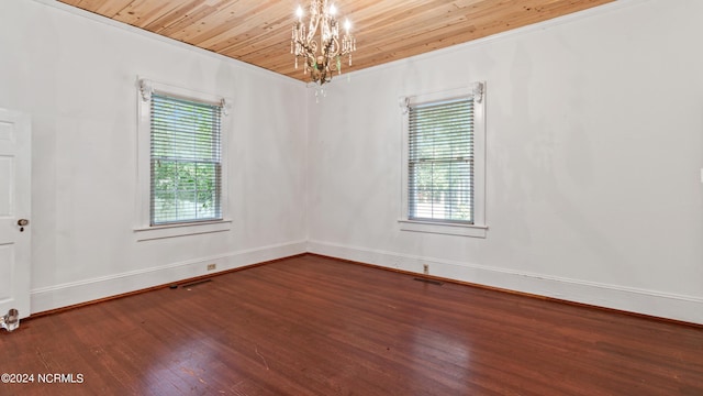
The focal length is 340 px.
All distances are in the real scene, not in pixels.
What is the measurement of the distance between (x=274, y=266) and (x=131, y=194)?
2.17 m

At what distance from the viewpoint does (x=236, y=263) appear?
5098 mm

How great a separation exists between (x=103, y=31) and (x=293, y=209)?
11.4 feet

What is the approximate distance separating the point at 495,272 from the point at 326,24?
11.0 feet

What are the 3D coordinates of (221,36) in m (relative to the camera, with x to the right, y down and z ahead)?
(-1.59, -1.96, 4.20)

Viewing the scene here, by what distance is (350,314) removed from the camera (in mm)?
3395

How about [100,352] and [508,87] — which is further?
[508,87]

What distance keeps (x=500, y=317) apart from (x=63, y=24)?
523cm

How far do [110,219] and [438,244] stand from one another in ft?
13.1

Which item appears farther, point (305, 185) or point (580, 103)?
point (305, 185)

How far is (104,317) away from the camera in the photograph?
10.8 feet

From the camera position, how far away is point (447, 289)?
13.8ft

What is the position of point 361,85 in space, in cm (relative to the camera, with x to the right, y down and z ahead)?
(17, -180, 550)

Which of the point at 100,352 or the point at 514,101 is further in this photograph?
the point at 514,101

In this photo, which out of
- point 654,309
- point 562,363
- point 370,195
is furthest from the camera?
point 370,195

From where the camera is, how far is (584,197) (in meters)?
3.64

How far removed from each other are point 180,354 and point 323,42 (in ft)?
8.54

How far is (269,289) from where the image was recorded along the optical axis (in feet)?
13.6

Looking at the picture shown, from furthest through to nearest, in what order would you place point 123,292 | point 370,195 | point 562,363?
point 370,195
point 123,292
point 562,363

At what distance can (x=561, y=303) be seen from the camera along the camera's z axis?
3.72 meters

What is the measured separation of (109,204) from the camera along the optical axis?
382 centimetres

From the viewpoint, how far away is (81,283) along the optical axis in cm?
360

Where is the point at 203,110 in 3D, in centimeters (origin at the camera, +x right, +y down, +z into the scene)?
(-201, -119, 469)
